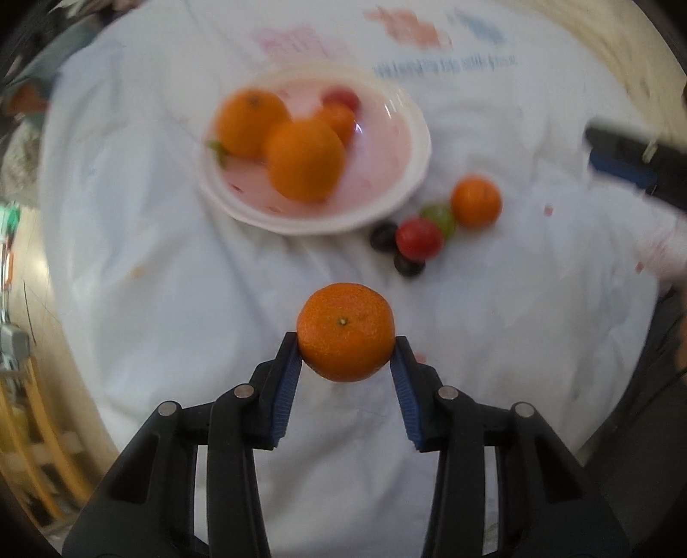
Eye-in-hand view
Can you tell how far the point at (166, 222) is from the camera (m)?
Answer: 0.174
Looking at this photo, what's the depth of the point at (452, 157) (m)?
Answer: 0.215
How far away does the point at (570, 242) sit from the point where this was shot (m)?
Answer: 0.191
Distance of the point at (495, 160) from the lens (m)?
Answer: 0.214
How far is the point at (497, 316) from me, looking through this camera (m)?
Answer: 0.180
Depth reading at the point at (347, 203) (m)?
Answer: 0.199
Estimate the distance between the camera and the point at (512, 153). I need it in m.
Answer: 0.217
Could you work out the distance between the point at (166, 222) and the point at (512, 153) (m)?
Answer: 0.333
